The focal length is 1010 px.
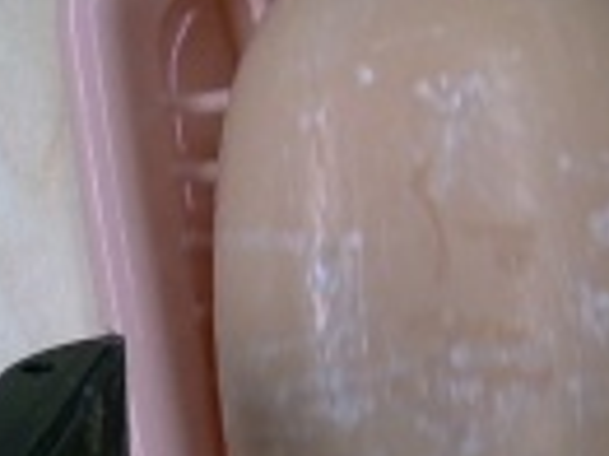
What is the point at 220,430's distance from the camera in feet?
0.41

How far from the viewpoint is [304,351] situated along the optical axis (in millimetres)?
112

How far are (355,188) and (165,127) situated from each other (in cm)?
3.0

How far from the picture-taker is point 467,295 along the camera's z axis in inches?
4.31

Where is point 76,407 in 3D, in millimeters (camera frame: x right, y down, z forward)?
(-19, 15, 82)

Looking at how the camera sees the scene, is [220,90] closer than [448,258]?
No

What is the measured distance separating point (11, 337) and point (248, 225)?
0.06 meters

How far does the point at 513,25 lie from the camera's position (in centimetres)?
11.6

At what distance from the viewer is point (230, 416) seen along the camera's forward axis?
11.9 centimetres

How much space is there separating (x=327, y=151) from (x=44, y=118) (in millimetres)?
66

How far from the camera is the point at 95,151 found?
0.13 meters

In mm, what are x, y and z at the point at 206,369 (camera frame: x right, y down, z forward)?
(-12, 18, 126)

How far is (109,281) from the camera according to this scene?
0.413 ft

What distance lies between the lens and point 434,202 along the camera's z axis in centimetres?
11.2

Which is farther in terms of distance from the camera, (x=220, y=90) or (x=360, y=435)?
(x=220, y=90)

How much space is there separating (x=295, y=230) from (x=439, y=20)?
0.094 feet

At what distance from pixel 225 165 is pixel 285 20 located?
0.73 inches

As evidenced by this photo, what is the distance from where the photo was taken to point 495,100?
11.4 cm

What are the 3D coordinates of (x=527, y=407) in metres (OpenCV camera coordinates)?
(0.024, 0.019, 0.107)
